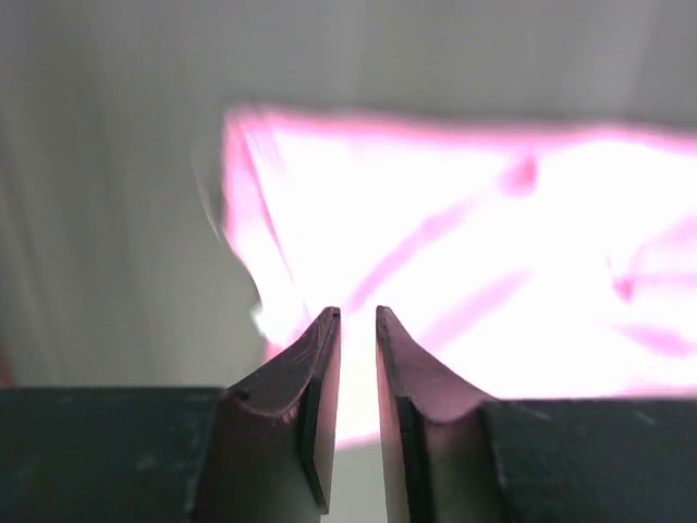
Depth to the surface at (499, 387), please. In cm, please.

32.8

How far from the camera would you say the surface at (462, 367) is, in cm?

30.6

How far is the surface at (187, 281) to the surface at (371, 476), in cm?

21.4

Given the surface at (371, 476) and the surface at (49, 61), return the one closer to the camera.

surface at (49, 61)

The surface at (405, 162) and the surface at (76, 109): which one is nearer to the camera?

surface at (76, 109)

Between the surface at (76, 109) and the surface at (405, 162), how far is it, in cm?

15.9

